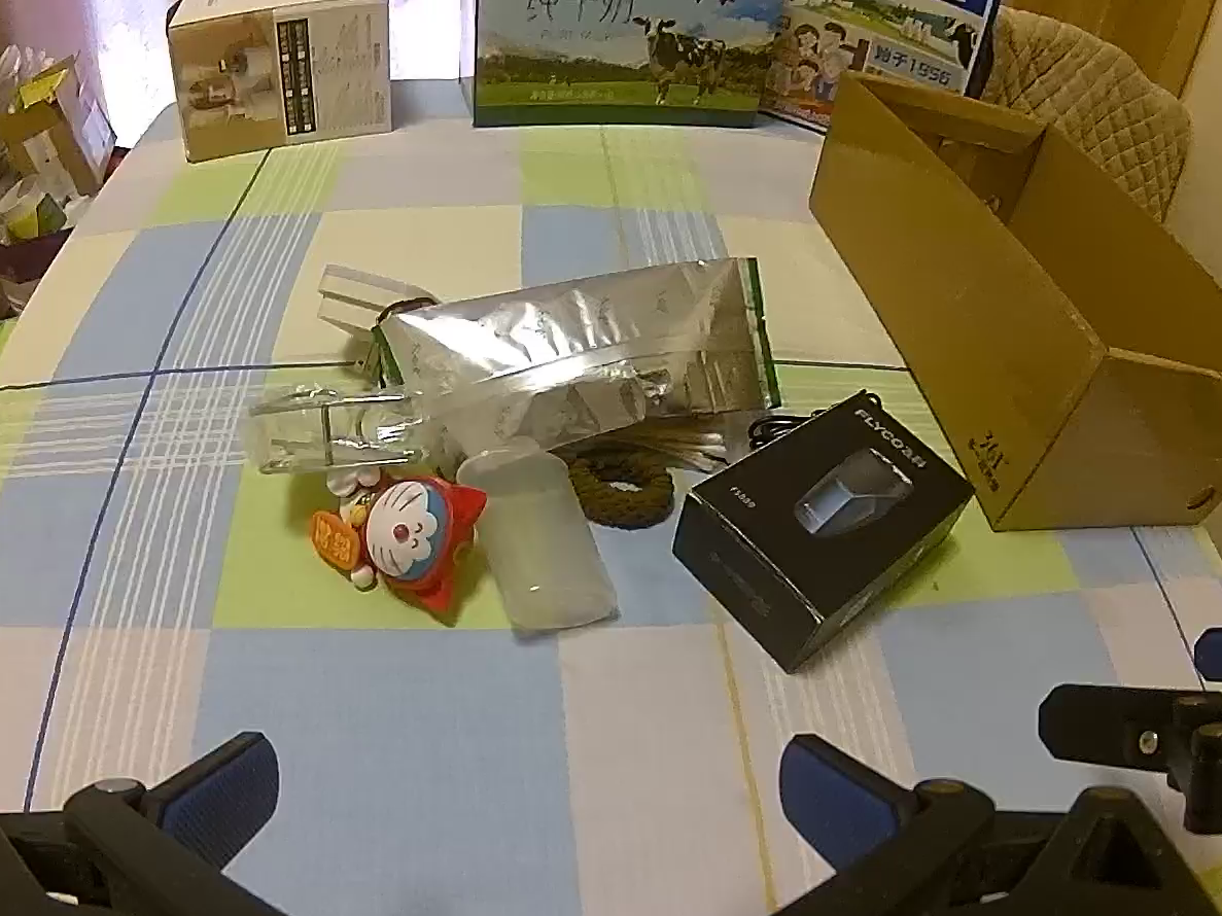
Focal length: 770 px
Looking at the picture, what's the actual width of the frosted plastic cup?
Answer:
0.048m
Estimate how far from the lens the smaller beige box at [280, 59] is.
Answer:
0.503m
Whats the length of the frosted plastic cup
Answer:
0.085m
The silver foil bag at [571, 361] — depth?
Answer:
0.337m
